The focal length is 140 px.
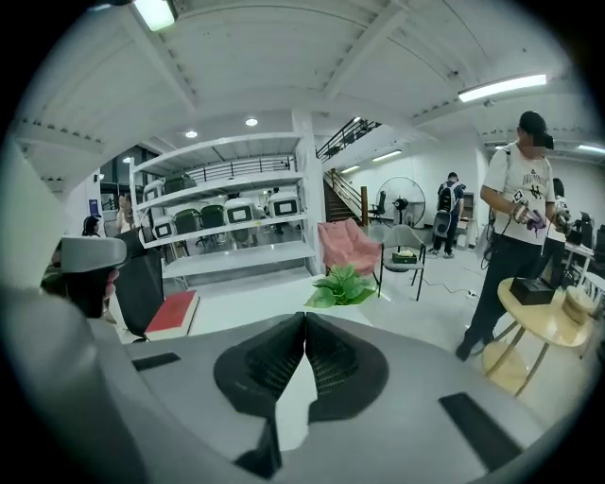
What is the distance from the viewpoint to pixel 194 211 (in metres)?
1.331

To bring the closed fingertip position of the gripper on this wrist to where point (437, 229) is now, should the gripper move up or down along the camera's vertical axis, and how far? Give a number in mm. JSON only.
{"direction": "up", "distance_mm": 324}

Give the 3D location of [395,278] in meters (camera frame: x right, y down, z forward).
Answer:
(1.382, 0.539, 1.927)

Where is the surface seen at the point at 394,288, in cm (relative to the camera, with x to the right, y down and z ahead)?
(122.0, 62.2, 170.4)

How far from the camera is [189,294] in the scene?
53.9cm

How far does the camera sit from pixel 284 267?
7.369 feet

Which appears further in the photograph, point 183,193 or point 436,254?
point 436,254

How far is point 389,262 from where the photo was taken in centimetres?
146.0

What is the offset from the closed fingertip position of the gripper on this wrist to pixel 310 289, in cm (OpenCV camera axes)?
(3.4, 16.2, 53.0)

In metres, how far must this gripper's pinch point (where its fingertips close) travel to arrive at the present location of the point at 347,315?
0.439

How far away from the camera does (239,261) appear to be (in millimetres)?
1504

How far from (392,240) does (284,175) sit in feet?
4.899

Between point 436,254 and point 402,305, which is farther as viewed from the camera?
point 436,254

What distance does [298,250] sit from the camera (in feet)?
5.731

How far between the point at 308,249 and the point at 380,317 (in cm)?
111.8

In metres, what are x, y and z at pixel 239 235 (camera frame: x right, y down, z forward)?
(-1.202, -0.132, 2.503)

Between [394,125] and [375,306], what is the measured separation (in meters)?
3.306

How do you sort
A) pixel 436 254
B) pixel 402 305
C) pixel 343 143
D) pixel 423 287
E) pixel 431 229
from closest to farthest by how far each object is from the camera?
1. pixel 402 305
2. pixel 423 287
3. pixel 436 254
4. pixel 431 229
5. pixel 343 143

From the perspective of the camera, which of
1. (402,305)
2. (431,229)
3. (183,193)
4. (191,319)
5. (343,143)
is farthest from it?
(343,143)

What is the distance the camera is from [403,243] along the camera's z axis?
161.0cm

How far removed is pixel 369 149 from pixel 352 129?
1.695 meters

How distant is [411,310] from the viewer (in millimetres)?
1280

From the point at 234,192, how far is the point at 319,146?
20.771 ft

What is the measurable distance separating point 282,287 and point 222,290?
1.559 metres

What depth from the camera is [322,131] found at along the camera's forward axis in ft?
17.252

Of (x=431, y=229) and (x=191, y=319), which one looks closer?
(x=191, y=319)

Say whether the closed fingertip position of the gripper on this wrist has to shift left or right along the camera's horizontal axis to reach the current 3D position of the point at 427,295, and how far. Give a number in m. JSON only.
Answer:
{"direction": "right", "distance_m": 1.573}
